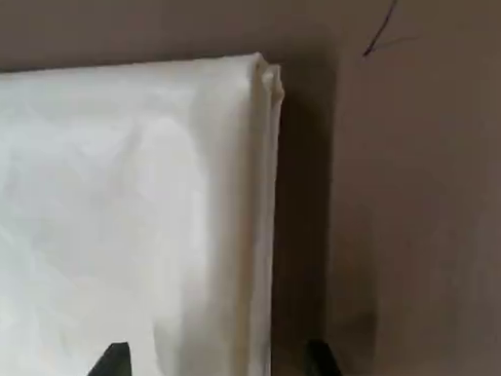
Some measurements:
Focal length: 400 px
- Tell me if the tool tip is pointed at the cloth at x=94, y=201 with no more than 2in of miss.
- nope
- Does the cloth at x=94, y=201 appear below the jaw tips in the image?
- nope
